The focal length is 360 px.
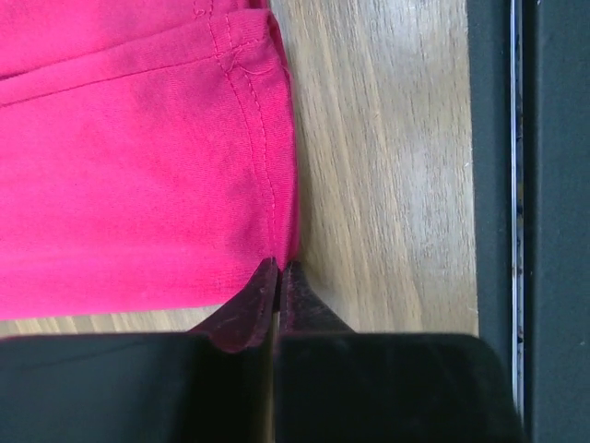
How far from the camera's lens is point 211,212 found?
0.144 meters

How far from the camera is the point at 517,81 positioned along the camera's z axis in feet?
0.432

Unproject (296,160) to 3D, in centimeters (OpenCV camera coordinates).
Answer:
(0.0, -2.6, 14.0)

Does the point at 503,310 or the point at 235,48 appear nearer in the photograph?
the point at 235,48

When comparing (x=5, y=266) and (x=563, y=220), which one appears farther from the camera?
(x=5, y=266)

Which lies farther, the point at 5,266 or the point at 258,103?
the point at 5,266

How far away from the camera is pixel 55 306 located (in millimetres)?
165

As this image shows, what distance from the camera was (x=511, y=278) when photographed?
151 mm

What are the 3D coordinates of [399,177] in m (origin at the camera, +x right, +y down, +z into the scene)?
(0.040, -0.019, 0.141)

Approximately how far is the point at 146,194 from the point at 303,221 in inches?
2.55

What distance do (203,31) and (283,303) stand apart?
0.100 m

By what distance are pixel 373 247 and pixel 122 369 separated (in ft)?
0.415

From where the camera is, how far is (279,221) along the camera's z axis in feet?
0.474

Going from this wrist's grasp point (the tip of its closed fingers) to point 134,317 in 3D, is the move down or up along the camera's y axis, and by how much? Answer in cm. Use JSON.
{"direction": "down", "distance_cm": 2.6}

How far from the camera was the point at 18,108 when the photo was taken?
0.460 ft

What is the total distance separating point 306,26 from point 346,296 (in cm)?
10.7

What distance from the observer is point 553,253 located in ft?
0.469

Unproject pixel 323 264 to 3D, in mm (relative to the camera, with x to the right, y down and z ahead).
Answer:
(11, 16, 153)

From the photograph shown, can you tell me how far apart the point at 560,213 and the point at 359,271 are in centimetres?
8.1

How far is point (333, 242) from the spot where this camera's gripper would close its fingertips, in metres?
0.023

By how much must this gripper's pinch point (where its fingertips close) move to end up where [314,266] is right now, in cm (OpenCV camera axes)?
(1.3, 0.1, 0.4)

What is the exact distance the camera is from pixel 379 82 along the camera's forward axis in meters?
0.132

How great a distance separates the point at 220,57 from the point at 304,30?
0.032 metres

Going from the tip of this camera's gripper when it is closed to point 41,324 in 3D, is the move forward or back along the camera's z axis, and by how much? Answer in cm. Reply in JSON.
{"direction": "forward", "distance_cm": 2.4}

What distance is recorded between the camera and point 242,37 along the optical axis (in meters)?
0.127
